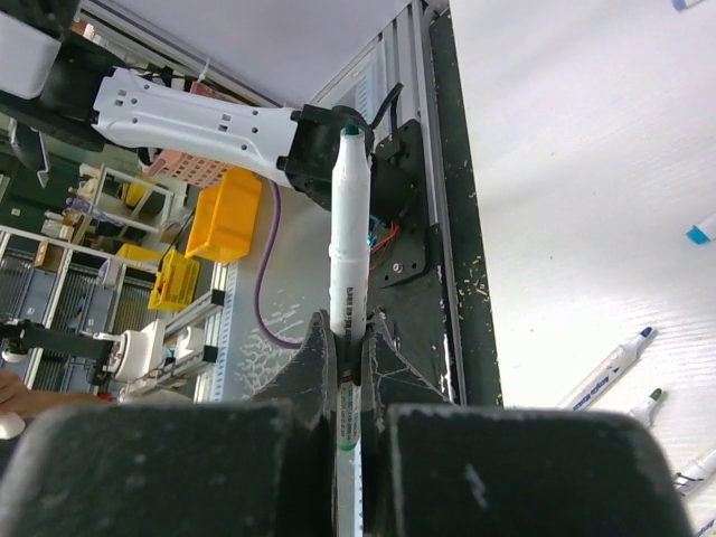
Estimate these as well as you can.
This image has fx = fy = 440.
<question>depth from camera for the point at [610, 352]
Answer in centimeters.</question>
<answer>28.8 cm.</answer>
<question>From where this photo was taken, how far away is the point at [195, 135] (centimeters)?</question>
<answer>38.0 cm.</answer>
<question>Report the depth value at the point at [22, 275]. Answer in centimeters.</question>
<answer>300.1 cm.</answer>
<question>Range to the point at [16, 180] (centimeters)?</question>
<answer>402.0 cm.</answer>
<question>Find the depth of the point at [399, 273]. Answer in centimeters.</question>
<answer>45.3 cm.</answer>
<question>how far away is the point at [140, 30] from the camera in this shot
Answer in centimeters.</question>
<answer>61.9 cm.</answer>
